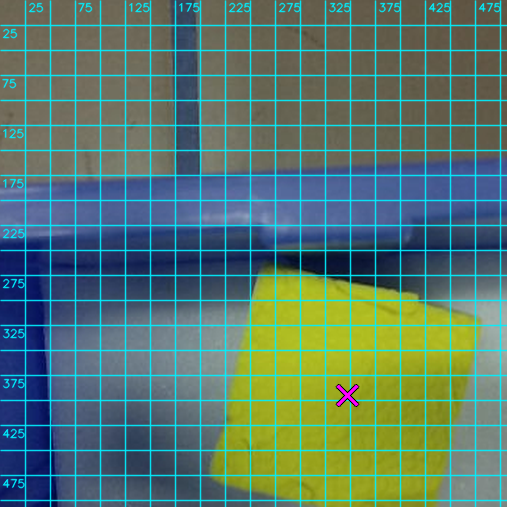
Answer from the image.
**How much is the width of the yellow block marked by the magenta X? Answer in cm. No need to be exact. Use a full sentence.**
The yellow block marked by the magenta X is approximately 6 centimeters in width.

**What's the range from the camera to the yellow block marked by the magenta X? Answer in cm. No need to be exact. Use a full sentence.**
The distance between the lens and the yellow block marked by the magenta X is 17 centimeters.

